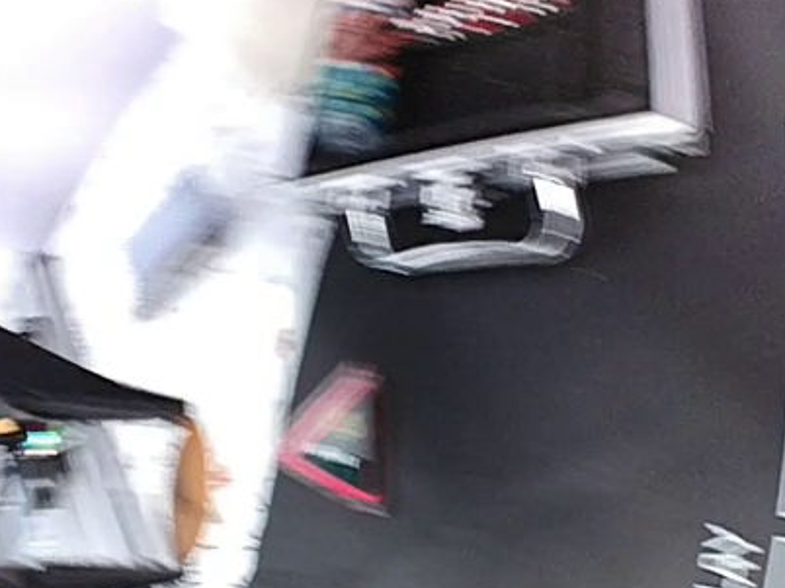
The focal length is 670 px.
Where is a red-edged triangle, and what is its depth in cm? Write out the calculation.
Position in the image: (332, 442)
Edge pixels: (332, 374), (332, 497)
Apparent span = 497 − 374 = 123 px
True span ≈ 6.0 cm
Distance = focal length × true span / apparent span = 670 × 6.0 / 123 = 32.7 cm
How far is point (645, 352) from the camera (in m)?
0.228
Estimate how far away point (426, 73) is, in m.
0.329
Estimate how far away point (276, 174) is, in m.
0.398
